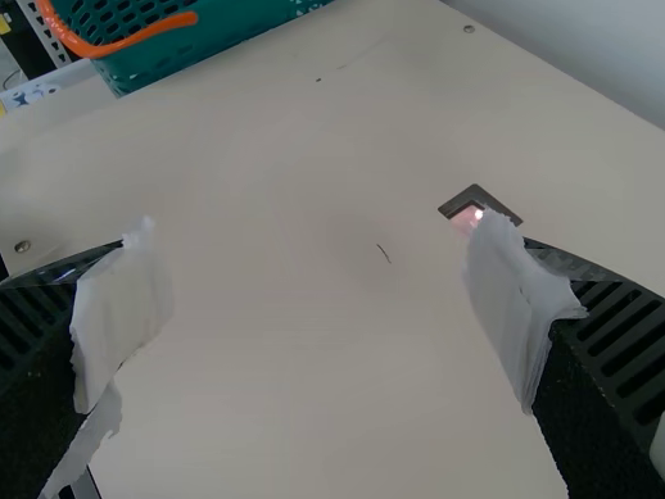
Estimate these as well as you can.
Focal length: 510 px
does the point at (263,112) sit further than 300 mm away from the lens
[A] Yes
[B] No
A
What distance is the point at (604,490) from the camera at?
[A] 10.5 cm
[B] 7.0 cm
B
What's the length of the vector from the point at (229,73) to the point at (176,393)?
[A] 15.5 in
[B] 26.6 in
A
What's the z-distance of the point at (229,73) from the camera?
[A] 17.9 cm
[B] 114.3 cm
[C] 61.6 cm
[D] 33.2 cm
C
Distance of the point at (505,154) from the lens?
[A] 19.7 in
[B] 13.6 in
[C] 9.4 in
A
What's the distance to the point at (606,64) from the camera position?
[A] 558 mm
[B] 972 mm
A
